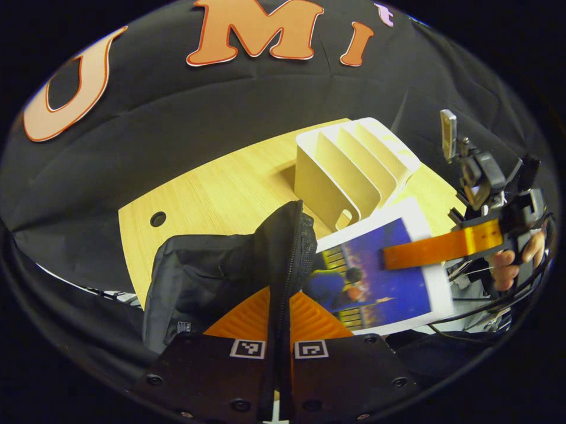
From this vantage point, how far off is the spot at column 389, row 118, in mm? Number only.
704
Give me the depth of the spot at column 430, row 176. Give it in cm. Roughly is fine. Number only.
59
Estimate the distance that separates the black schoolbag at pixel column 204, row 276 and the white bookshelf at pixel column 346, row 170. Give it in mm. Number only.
404
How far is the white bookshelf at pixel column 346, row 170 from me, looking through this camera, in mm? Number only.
413
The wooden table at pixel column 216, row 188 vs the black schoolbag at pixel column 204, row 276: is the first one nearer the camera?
no
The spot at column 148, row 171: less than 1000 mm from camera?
yes
